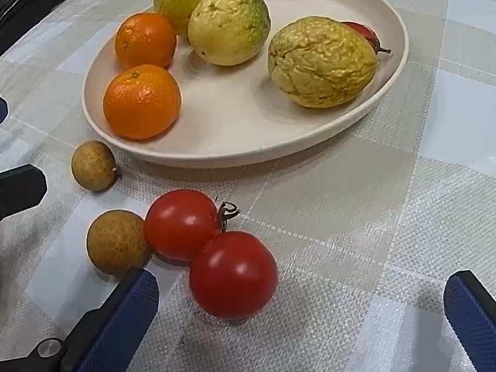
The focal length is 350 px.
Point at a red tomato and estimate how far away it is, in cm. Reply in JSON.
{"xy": [232, 273], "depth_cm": 10.3}
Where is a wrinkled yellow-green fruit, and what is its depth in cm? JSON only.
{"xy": [320, 63], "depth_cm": 14.2}
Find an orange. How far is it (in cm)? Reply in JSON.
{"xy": [140, 104], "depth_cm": 14.8}
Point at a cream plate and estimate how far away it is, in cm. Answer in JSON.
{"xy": [235, 117], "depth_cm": 17.4}
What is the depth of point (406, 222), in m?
0.14
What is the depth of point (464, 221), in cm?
13.5
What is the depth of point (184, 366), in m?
0.11
